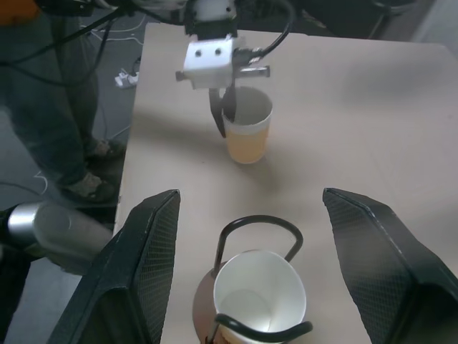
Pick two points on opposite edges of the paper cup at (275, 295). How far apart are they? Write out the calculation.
Physical size ≈ 7.5 cm
Edge pixels: (220, 271), (305, 309)
Size in the image = √((305 − 220)² + (309 − 271)²) = 93 px
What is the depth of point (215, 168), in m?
0.40
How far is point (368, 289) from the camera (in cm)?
7.2
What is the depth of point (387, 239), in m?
0.07
